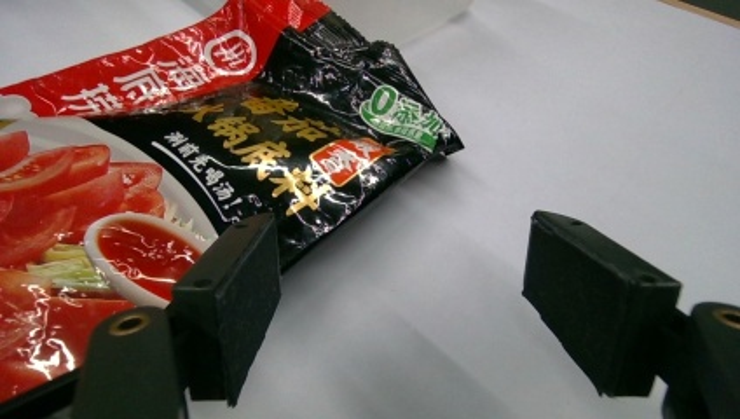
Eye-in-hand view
camera range to pixel (472, 164) = 185 mm
pixel (416, 70) z distance from camera = 230 mm
measured depth of pixel (95, 161) = 127 mm
direct distance pixel (295, 386)–pixel (95, 161) = 101 mm
estimated 3D distance, pixel (472, 337) to pixel (599, 37) = 251 mm
